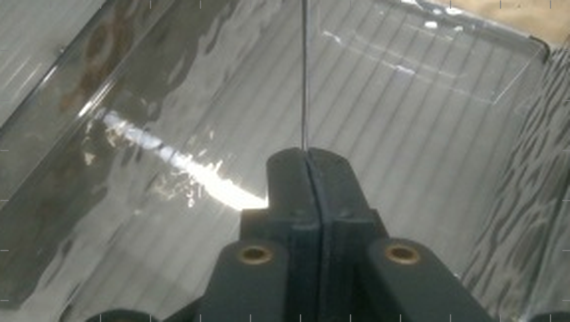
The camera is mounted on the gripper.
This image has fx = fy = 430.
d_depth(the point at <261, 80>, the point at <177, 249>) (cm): 3.6
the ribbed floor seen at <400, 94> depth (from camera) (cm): 23.4
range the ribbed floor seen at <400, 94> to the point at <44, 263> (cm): 18.7
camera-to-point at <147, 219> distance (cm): 21.0
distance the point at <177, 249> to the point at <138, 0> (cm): 11.3
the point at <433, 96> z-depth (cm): 23.3
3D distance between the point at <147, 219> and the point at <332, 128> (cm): 10.4
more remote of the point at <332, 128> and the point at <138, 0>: point at <332, 128>
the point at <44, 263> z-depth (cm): 17.0
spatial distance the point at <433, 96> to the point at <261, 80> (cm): 9.3
